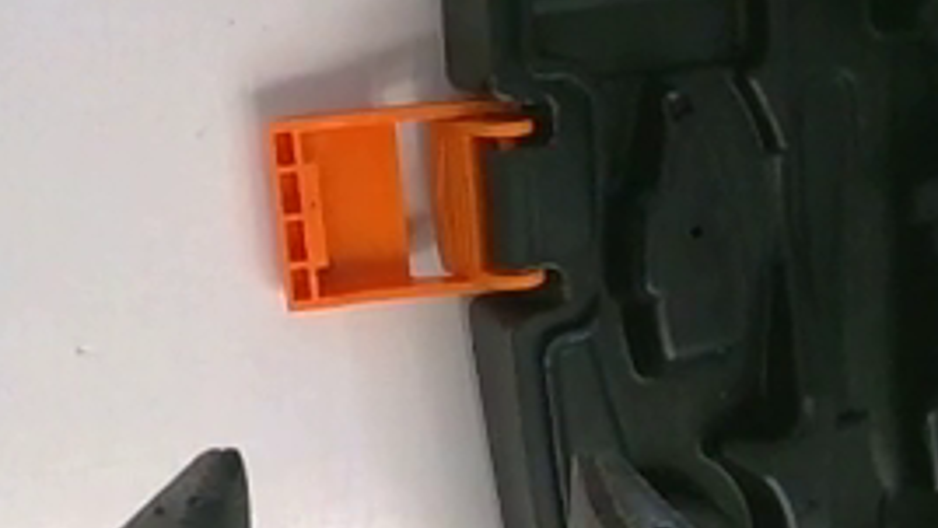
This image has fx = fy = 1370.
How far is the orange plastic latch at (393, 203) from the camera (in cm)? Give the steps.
True span ≈ 4.1 cm
Endpoints: (272, 215), (488, 195)
Span in the image = √((488 - 272)² + (215 - 195)²) = 217 px
Depth = focal length × true span / span in the image = 1370 × 4.1 / 217 = 25.9 cm
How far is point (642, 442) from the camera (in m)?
0.28
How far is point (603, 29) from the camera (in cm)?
26.2
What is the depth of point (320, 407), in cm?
27.3
